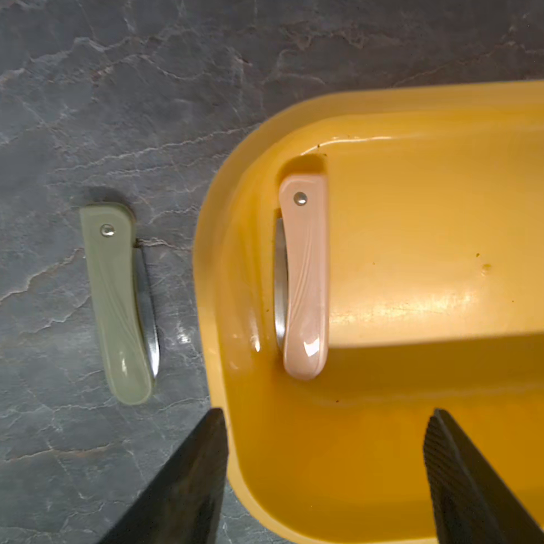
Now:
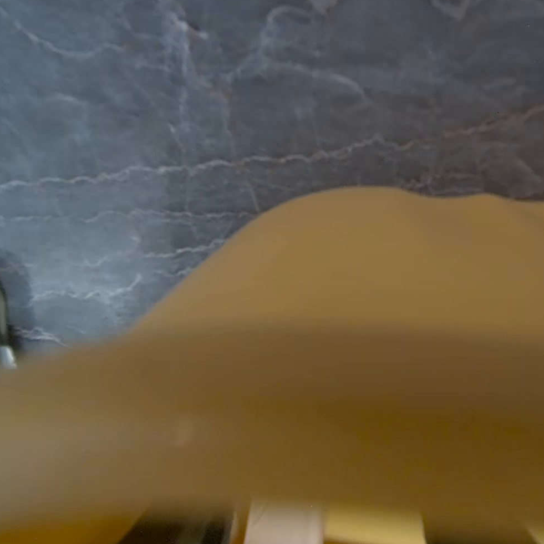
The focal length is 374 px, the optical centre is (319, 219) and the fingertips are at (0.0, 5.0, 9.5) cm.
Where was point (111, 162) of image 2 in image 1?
[203, 131]
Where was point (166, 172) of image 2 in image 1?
[232, 132]
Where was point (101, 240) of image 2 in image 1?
[195, 175]
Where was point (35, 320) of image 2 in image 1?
[152, 232]
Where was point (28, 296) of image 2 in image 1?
[149, 217]
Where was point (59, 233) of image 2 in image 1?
[171, 174]
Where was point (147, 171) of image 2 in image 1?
[222, 133]
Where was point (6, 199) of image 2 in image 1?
[142, 159]
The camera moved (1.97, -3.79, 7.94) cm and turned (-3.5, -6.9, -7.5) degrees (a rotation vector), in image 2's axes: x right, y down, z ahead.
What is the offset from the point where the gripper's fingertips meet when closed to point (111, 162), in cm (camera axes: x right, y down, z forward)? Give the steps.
Match in image 1: (203, 131)
Lens distortion: small
With the camera's turn undone = (203, 131) rotated by (3.5, 6.9, 7.5) degrees = (263, 98)
Parallax in x = 263 - 111 = 152 px
Pixels from centre = 263 - 319 = -56 px
Depth = (focal length * move right - pixels from centre * move ahead) / parallax = (374 * 1.97 - (-56) * 7.94) / 152 = (736.78 - (-444.64)) / 152 = 1181.42 / 152 = 7.8 cm
Right of the camera = (x - centre x) * depth / focal length = (111 - 319) * 7.8 / 374 = -4.3 cm
Down from the camera = (y - centre y) * depth / focal length = (162 - 219) * 7.8 / 374 = -1.2 cm
From the fingertips = (right, down, depth) - fingertips = (-4.3, -1.2, 7.8) - (0.0, 5.0, 9.5) = (-4.3, -6.2, -1.7) cm
Would closing now pinch that exact spot? no
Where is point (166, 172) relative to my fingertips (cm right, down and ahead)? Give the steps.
Match in image 1: (232, 132)
Lens distortion: small
With the camera's turn undone = (232, 132) rotated by (3.5, 6.9, 7.5) degrees = (291, 102)
Parallax in x = 291 - 166 = 125 px
Pixels from centre = 291 - 319 = -28 px
Depth = (focal length * move right - pixels from centre * move ahead) / parallax = (374 * 1.97 - (-28) * 7.94) / 125 = (736.78 - (-222.32)) / 125 = 959.1 / 125 = 7.7 cm
Right of the camera = (x - centre x) * depth / focal length = (166 - 319) * 7.7 / 374 = -3.2 cm
Down from the camera = (y - centre y) * depth / focal length = (172 - 219) * 7.7 / 374 = -1.0 cm
From the fingertips = (right, down, depth) - fingertips = (-3.2, -1.0, 7.7) - (0.0, 5.0, 9.5) = (-3.2, -6.0, -1.8) cm
Would closing now pinch that exact spot? no
